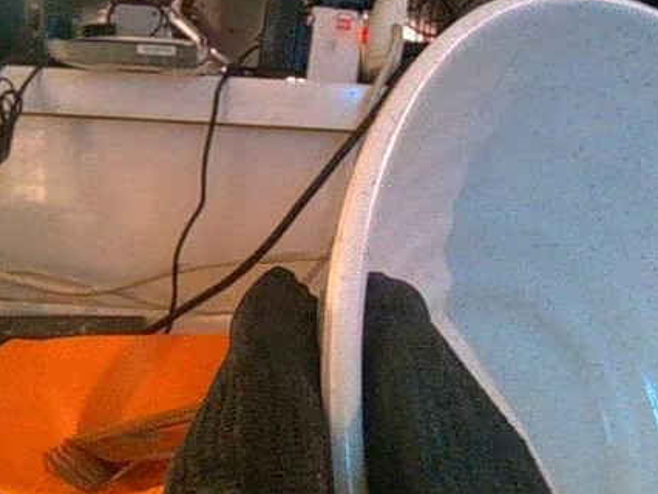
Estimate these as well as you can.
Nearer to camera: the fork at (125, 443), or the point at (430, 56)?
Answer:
the point at (430, 56)
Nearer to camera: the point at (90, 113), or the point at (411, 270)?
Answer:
the point at (411, 270)
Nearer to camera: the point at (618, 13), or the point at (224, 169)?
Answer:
the point at (618, 13)
